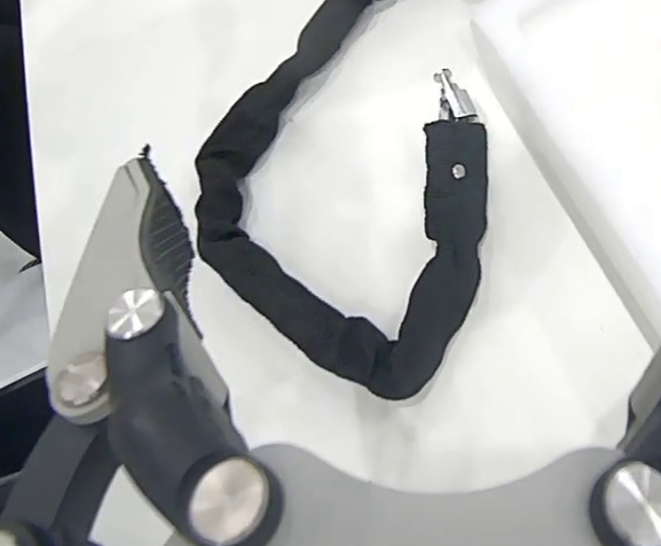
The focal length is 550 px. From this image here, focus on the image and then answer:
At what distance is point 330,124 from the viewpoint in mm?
312

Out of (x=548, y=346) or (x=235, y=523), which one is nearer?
(x=235, y=523)

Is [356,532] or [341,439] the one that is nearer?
[356,532]

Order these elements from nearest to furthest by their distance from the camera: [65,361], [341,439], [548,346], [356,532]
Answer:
[356,532] < [65,361] < [548,346] < [341,439]

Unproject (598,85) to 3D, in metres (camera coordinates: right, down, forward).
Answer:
(0.116, -0.080, 0.219)

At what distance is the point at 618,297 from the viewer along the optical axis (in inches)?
9.27

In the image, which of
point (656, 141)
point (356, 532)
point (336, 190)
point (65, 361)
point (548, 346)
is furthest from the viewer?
point (336, 190)

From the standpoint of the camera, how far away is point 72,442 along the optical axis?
0.095 metres

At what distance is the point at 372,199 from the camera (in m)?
0.293

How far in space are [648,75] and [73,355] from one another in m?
0.232

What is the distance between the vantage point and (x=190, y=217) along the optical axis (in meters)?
0.333

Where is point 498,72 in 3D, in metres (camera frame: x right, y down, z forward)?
(0.077, -0.094, 0.248)

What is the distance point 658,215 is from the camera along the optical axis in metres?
0.201

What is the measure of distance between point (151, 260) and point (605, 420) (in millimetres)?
202

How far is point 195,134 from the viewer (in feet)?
1.138

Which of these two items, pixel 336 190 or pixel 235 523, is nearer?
pixel 235 523

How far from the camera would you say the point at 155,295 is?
9.4 centimetres

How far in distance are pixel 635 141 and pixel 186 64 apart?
28.4 centimetres

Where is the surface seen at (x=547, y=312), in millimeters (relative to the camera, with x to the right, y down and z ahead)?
(95, 21, 247)

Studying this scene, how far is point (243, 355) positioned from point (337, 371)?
0.209 ft

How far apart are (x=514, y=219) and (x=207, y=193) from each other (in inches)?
6.38

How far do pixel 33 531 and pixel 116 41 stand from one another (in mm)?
378

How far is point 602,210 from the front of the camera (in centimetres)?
20.7
